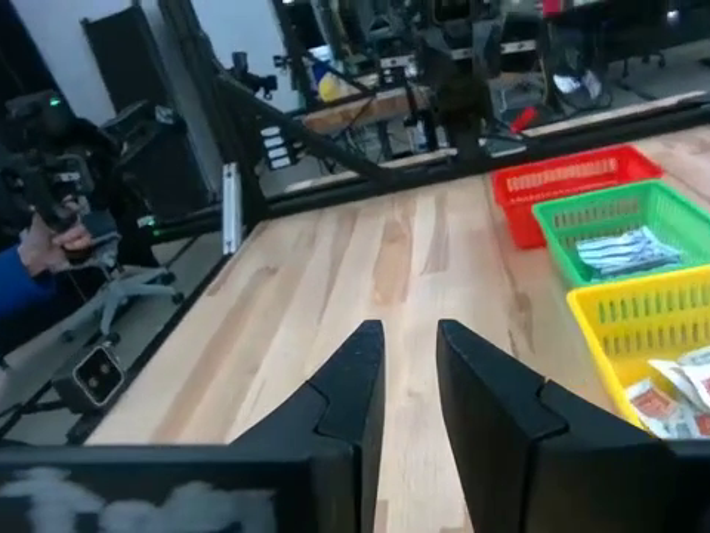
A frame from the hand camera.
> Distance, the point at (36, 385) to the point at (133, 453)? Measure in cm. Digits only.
287
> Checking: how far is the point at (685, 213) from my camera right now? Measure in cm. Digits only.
37
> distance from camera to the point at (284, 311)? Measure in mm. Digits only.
521
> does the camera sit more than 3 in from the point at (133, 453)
No.
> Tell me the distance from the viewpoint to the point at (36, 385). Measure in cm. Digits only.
239
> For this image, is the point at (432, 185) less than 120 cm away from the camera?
Yes.
